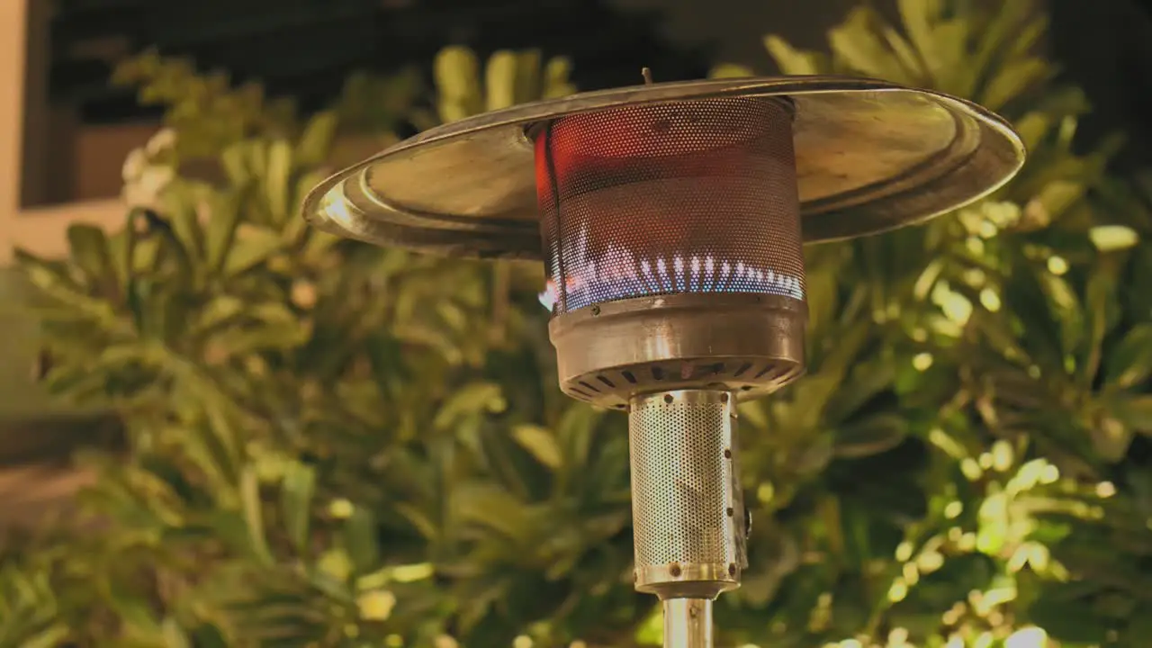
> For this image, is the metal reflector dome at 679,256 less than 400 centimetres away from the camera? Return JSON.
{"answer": true}
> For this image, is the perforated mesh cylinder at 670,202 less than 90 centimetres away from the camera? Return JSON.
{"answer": false}
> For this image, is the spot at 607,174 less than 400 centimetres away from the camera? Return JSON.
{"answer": true}
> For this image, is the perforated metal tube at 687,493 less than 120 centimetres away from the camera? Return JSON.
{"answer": false}
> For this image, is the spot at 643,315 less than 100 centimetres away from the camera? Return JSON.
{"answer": false}
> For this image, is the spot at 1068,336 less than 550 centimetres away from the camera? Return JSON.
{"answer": true}
